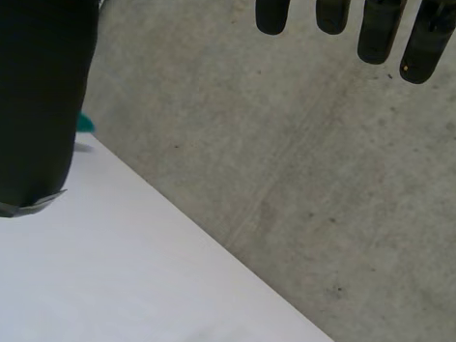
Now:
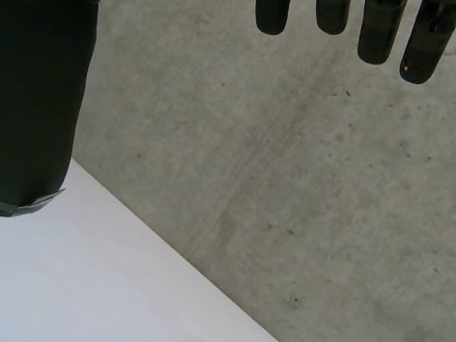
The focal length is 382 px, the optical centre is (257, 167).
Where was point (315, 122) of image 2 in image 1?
[356, 107]
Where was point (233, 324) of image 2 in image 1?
[277, 313]
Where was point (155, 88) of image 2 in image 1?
[190, 79]
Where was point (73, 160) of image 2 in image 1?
[111, 154]
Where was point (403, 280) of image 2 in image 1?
[453, 268]
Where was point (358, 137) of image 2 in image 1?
[402, 121]
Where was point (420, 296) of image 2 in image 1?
out of view
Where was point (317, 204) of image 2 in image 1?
[360, 191]
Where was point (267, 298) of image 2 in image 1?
[309, 287]
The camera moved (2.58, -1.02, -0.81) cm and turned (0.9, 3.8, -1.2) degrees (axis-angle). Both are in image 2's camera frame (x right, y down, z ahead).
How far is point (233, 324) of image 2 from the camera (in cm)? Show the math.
Match in image 1: (277, 313)
Lens distortion: small
Corrected for the turn = (277, 313) rotated by (-0.9, -3.8, 1.2) degrees = (249, 320)
Parallax in x = 249 − 233 = 16 px
Pixels from centre = 249 − 257 = -8 px
Depth = (focal length × move right − pixels from centre × move ahead) / parallax = (382 × 2.58 − (-8) × (-0.81)) / 16 = (985.56 − 6.48) / 16 = 979.08 / 16 = 61.2 cm
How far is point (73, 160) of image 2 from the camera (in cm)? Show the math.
Match in image 1: (111, 154)
Lens distortion: small
Corrected for the turn = (111, 154) rotated by (-0.9, -3.8, 1.2) degrees = (81, 156)
Parallax in x = 81 − 73 = 8 px, too small to triangulate
Depth by eye ≈ 83.4 cm
